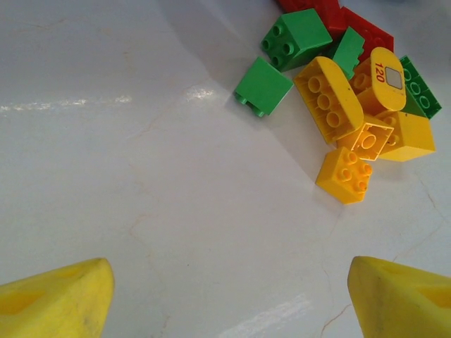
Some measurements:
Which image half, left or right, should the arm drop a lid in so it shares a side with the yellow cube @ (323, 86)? Right
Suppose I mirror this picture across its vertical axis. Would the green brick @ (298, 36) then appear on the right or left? Left
